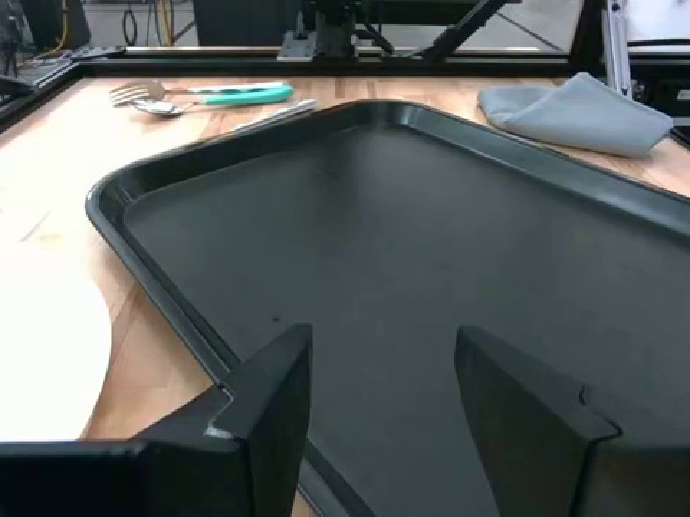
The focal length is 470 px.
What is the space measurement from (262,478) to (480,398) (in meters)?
0.05

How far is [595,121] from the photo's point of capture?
0.47m

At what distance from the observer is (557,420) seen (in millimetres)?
65

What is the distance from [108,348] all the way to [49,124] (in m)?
0.41

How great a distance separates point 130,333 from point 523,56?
691mm

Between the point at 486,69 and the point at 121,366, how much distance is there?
64.4cm

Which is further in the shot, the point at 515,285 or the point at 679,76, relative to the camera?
the point at 679,76

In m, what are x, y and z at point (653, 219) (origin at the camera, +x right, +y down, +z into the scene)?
(0.229, -0.029, 0.344)

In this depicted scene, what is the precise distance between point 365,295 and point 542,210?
0.17 m

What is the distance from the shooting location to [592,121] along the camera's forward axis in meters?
0.47

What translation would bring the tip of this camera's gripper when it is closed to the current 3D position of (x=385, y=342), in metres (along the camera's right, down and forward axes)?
(0.012, 0.025, 0.141)

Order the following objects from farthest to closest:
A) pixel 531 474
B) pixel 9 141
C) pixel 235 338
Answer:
pixel 9 141 > pixel 235 338 > pixel 531 474

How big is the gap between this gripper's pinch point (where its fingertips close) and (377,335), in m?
0.15

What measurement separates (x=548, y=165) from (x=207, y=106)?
15.54 inches

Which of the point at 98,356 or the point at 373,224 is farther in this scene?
the point at 373,224

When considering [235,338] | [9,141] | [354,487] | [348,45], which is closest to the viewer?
[354,487]

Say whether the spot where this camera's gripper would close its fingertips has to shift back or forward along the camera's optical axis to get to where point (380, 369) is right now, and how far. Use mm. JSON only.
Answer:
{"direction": "forward", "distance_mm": 126}

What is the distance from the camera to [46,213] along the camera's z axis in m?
0.37

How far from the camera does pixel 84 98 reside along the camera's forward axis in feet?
1.93

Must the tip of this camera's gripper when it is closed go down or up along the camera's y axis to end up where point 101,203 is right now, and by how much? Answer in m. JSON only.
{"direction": "up", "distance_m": 0.060}

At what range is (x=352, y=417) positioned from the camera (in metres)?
0.21

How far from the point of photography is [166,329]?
0.870 feet

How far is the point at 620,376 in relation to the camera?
0.22m

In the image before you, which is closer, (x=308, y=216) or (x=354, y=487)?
(x=354, y=487)

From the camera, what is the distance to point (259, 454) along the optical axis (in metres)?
0.06

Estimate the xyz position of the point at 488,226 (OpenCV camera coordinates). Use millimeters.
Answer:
(105, -24, 341)

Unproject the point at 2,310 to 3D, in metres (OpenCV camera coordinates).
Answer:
(-0.189, 0.029, 0.253)
